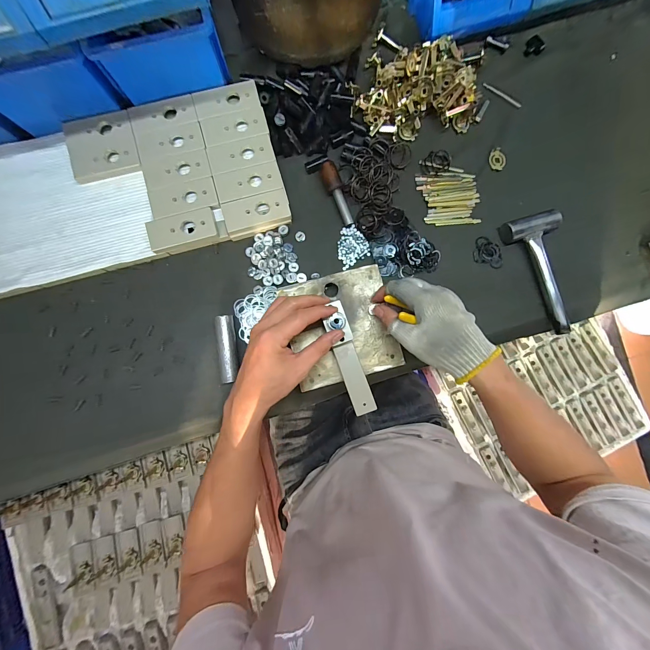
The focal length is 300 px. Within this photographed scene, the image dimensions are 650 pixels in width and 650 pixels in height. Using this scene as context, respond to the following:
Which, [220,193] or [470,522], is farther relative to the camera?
[220,193]

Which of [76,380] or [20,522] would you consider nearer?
[76,380]

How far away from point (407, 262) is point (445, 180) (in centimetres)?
14.2

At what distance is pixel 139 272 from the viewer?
17.28 inches

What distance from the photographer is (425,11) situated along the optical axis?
17.00 inches

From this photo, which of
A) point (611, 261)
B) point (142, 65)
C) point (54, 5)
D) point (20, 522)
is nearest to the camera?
point (54, 5)

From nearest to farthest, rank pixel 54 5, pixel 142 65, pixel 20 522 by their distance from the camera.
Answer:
pixel 54 5 < pixel 142 65 < pixel 20 522

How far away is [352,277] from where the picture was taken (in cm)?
42.2

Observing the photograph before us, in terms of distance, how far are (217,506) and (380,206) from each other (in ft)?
1.501

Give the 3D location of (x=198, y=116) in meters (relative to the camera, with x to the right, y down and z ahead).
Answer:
(-0.182, -0.301, 0.430)

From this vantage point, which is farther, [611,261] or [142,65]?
[611,261]

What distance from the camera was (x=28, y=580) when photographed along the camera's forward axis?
0.599 metres

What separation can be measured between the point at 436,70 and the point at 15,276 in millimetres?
665

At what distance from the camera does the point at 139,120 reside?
1.406 feet

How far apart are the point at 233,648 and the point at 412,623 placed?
6.96 inches

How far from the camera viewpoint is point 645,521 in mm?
257

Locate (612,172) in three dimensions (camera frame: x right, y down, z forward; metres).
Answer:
(0.442, -0.234, 0.458)

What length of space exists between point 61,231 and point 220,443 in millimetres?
377

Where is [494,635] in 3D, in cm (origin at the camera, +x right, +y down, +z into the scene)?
(10.7, 19.5, 18.7)

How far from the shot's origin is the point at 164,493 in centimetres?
64.7

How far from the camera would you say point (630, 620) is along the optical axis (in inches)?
7.21

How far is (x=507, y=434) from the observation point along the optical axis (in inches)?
15.18

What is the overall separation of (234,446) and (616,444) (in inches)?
42.64
